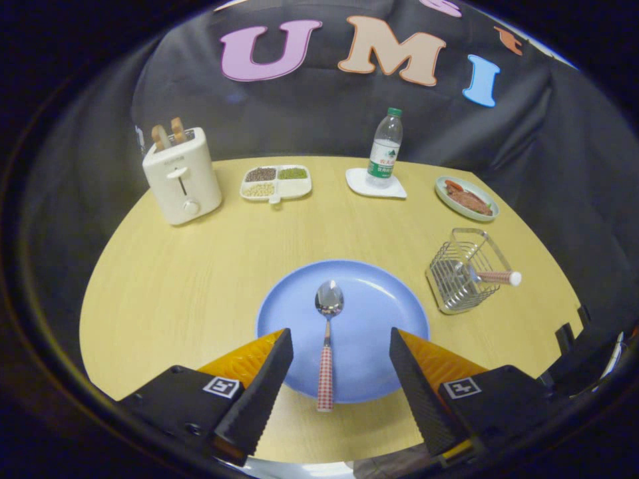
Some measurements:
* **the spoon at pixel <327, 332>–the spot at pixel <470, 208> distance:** 49cm.
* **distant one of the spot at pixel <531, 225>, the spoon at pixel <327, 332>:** The spot at pixel <531, 225>.
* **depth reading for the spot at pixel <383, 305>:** 27cm.
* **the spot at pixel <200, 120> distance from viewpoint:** 54cm.
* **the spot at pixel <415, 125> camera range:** 60cm.
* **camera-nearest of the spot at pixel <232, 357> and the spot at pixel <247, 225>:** The spot at pixel <232, 357>.
